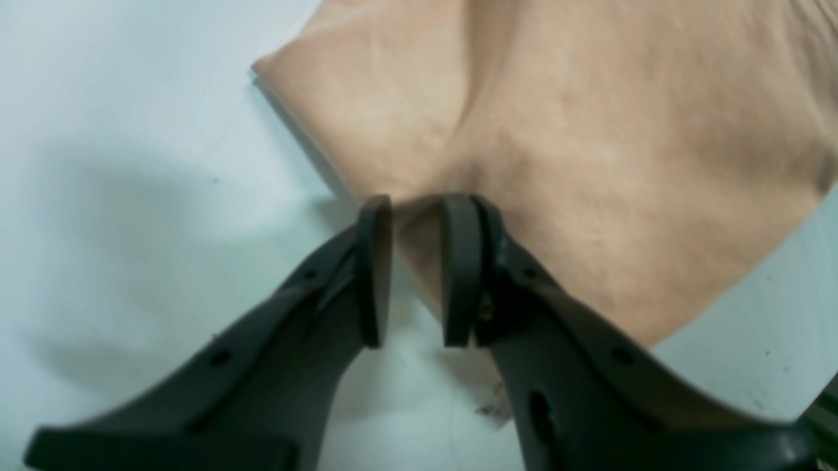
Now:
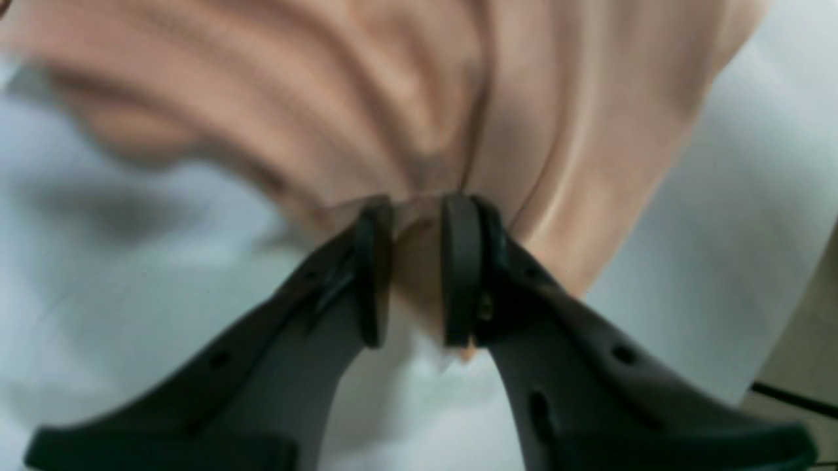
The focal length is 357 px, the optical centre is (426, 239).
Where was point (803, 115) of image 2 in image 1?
out of view
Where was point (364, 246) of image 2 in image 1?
on the gripper
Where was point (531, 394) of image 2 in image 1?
on the gripper
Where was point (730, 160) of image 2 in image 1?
out of view
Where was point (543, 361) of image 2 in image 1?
on the gripper
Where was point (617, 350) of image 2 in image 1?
on the gripper
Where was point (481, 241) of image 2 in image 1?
on the gripper
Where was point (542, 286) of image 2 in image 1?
on the gripper
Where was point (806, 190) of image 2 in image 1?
out of view
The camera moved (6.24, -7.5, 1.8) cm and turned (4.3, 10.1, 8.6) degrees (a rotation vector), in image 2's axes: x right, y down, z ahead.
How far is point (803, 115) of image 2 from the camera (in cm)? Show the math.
Same point in image 1: out of view, so can't triangulate
Depth by eye ≈ 17.2 cm
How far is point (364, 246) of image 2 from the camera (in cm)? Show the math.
Same point in image 1: it moves with the camera, so can't triangulate
Depth by eye ≈ 9.0 cm
